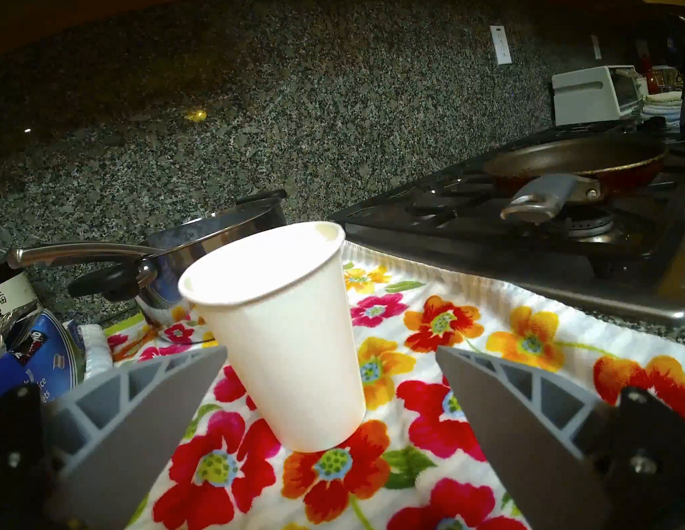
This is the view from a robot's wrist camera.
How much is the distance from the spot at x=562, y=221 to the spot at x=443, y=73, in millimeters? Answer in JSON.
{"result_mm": 626}

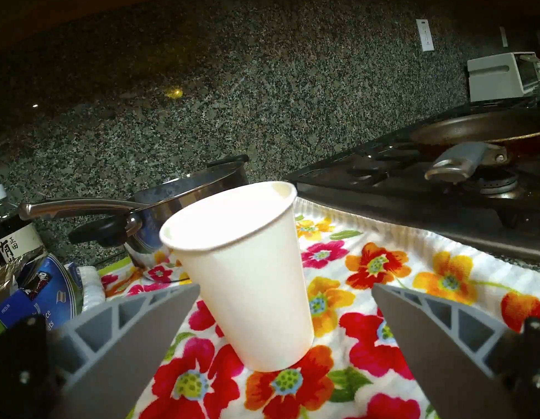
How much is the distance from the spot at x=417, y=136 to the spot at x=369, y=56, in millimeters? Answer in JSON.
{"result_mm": 479}

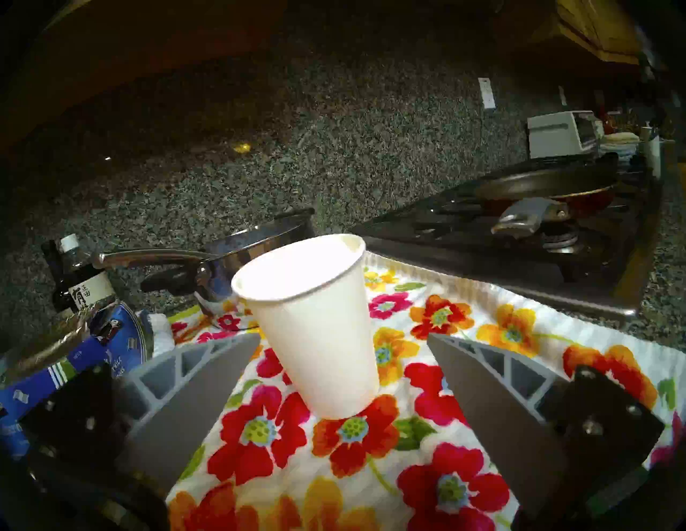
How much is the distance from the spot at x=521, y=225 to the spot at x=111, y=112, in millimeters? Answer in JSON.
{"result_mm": 650}

